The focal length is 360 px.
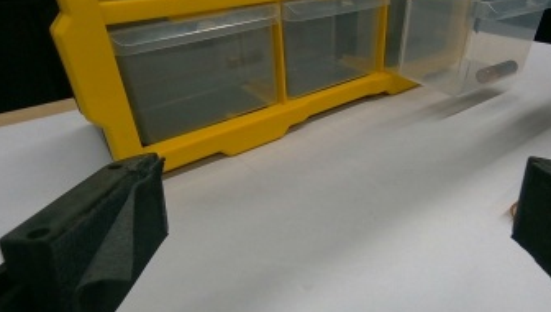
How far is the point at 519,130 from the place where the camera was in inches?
11.59

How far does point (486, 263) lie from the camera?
179mm

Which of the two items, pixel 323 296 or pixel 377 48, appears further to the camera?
pixel 377 48

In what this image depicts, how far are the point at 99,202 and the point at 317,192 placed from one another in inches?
7.17

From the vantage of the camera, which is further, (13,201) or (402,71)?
(402,71)

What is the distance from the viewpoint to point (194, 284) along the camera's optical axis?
18.4cm

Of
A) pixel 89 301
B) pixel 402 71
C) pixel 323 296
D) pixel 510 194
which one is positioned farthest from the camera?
pixel 402 71

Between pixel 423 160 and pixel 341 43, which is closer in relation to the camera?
pixel 423 160

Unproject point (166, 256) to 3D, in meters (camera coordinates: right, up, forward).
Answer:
(-0.060, -0.056, 0.202)

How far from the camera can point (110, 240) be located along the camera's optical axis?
0.072 metres

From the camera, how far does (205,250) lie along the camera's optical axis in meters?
0.204

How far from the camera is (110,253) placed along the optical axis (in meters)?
0.072

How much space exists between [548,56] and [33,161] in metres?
0.614

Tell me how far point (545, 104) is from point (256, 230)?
0.322 m

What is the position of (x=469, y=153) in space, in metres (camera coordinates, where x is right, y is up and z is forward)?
(0.154, 0.002, 0.270)

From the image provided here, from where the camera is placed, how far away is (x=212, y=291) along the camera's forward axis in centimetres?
18.0

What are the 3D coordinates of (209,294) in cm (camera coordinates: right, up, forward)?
(-3.2, -6.8, 17.8)

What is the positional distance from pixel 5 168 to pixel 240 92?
19.4 centimetres

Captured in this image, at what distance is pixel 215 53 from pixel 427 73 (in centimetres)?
19.4

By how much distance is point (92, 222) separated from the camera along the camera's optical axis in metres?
0.067

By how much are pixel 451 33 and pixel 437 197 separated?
0.488 feet

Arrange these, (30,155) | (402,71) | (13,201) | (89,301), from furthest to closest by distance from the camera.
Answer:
1. (402,71)
2. (30,155)
3. (13,201)
4. (89,301)

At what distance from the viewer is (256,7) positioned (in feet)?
0.837
